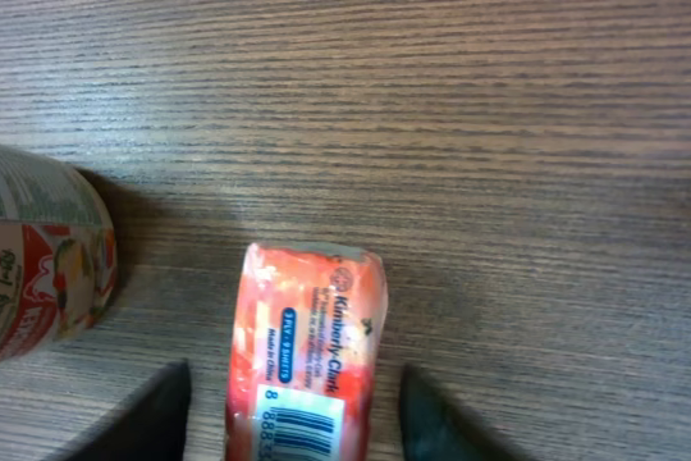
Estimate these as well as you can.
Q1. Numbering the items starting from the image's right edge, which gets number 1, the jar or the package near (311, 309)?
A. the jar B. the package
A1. B. the package

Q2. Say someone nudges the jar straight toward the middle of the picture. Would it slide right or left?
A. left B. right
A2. B. right

